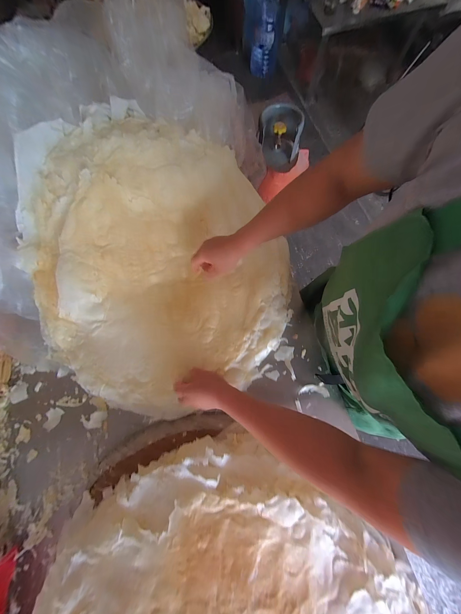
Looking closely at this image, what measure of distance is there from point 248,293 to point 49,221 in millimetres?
500

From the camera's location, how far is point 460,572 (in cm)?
16.0

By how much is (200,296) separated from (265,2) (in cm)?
263.5

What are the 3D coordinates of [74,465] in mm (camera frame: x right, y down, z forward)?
(-354, 360, 492)

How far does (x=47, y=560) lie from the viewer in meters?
0.449

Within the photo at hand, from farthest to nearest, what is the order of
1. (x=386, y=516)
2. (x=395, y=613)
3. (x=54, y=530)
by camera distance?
(x=54, y=530)
(x=395, y=613)
(x=386, y=516)

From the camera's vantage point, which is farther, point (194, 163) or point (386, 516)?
point (194, 163)

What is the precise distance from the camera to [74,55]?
0.466 m

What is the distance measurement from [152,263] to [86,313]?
0.205 meters

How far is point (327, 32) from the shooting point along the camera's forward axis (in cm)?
156.4

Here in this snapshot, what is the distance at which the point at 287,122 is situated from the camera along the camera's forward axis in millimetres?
1004

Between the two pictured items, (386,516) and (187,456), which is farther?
(187,456)

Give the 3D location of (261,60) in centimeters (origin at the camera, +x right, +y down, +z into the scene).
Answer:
(27.7, -220.1, 193.7)

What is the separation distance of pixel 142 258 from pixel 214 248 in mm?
217

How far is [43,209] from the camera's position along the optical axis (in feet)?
1.655

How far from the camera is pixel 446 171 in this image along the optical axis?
0.159 meters

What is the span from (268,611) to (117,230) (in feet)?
2.509

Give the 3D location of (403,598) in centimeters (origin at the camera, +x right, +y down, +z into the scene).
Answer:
(28.6, 48.3, 35.9)

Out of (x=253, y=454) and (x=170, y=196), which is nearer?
(x=253, y=454)

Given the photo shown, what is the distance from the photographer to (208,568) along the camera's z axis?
0.360 meters

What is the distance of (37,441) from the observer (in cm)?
50.4

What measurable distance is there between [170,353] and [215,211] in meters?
0.377

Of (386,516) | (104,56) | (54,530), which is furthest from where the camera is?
(104,56)
